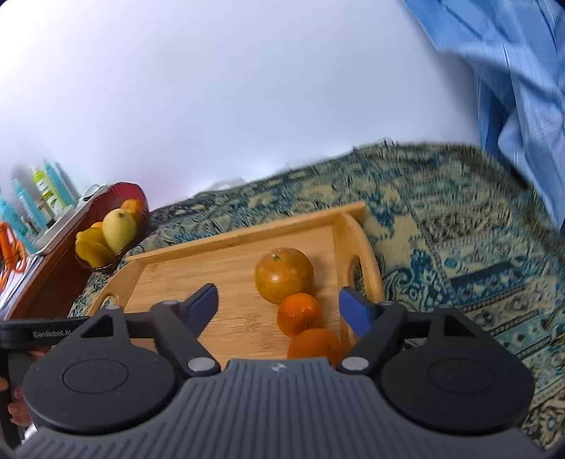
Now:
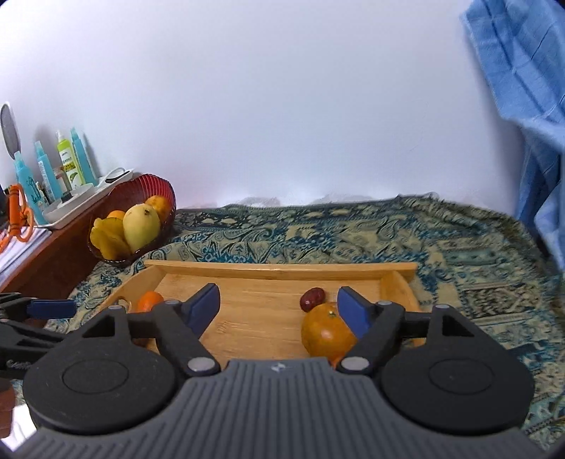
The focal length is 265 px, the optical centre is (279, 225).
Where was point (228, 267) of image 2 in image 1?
[195, 244]
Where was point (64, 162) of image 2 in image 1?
[42, 192]
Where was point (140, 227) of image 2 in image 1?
[118, 230]
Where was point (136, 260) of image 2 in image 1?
[120, 261]
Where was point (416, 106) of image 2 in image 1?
[352, 60]
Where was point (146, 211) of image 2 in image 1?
[119, 214]
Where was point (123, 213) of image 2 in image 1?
[101, 222]
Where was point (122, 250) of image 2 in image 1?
[106, 255]
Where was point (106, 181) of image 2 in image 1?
[84, 200]
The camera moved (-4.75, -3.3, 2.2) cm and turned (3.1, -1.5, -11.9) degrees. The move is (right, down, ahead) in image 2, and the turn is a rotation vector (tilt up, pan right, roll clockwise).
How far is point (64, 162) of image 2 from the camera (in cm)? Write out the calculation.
Same point in image 1: (42, 192)
Lens distortion: too large to triangulate
Estimated depth ≈ 54.1 cm
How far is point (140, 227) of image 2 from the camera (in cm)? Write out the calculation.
Same point in image 1: (118, 230)
Lens distortion: too large to triangulate
Estimated depth ≈ 41.7 cm
